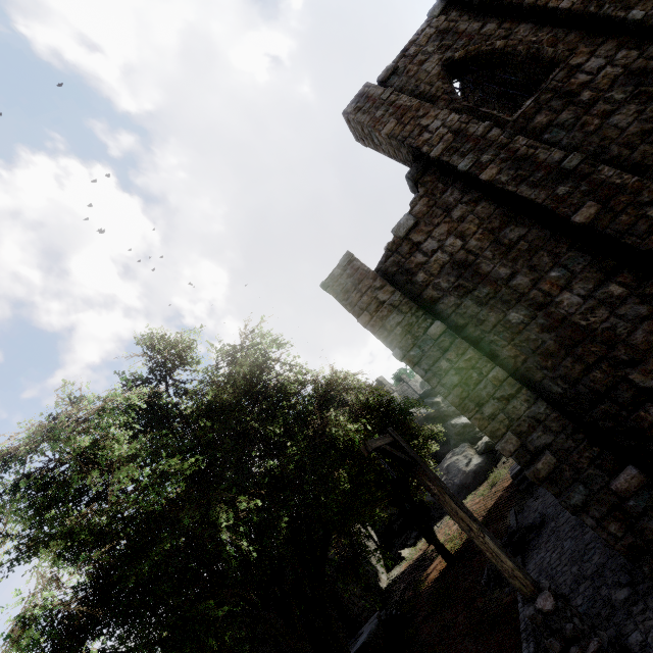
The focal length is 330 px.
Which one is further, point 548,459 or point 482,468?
point 482,468

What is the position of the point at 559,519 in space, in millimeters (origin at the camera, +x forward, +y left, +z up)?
(11320, -8083, -6704)

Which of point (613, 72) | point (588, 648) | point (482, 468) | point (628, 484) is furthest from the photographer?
point (482, 468)

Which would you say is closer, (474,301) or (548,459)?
(548,459)

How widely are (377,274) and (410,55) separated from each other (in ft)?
25.6

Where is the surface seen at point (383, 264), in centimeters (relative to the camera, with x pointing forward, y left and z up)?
(929, -161, 176)

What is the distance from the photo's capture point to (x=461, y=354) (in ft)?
24.7

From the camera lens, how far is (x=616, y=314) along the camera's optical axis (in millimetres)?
6613

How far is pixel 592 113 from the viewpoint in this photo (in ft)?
25.2

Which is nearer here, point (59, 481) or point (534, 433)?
point (534, 433)

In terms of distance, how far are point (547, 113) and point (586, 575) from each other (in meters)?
11.1

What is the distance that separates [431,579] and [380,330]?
17.8 m

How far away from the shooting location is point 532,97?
28.0 feet

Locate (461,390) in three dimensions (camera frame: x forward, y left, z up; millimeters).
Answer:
(7355, -3046, -1437)

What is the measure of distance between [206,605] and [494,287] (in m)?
9.54

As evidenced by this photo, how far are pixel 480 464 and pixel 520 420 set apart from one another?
26.7 m

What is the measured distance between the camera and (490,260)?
26.1 ft

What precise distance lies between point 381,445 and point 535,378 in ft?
12.1

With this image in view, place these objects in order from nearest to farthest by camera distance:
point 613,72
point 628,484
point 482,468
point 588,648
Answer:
1. point 588,648
2. point 628,484
3. point 613,72
4. point 482,468

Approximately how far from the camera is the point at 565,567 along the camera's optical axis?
8500 mm

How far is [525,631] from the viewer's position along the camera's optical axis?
294 inches

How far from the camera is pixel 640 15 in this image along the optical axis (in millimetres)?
7441

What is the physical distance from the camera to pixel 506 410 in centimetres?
688
